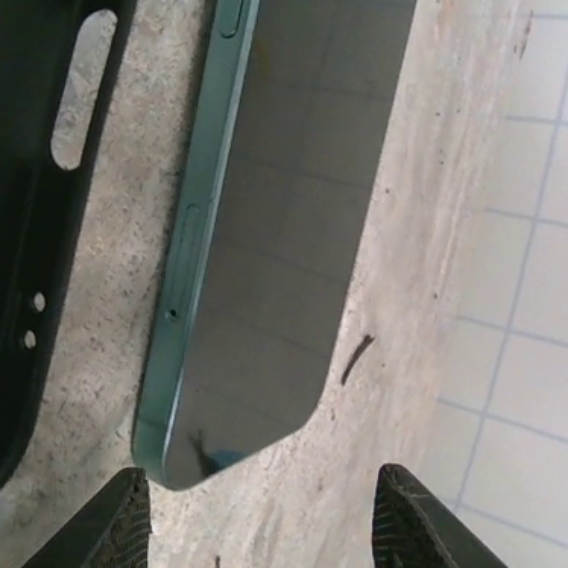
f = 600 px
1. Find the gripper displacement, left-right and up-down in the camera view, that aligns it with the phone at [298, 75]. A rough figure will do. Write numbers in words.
Right: one centimetre / up: six centimetres
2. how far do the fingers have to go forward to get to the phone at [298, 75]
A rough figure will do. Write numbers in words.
Five centimetres
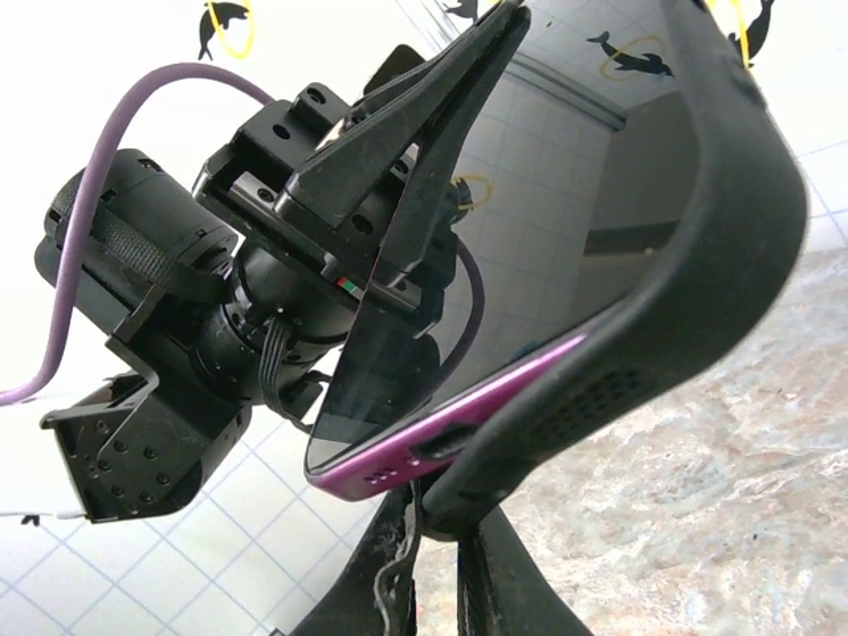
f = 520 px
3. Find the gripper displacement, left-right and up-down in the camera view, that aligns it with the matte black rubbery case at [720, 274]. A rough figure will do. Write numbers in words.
Right: two centimetres / up: six centimetres
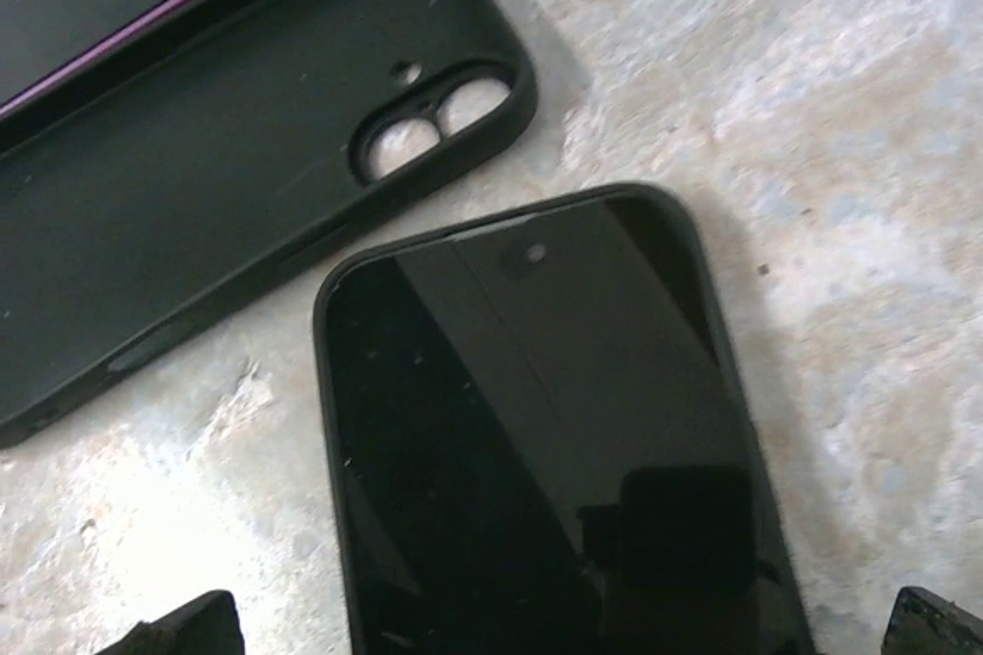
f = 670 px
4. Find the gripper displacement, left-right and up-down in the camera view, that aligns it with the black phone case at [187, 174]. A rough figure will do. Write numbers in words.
Left: eight centimetres / up: five centimetres
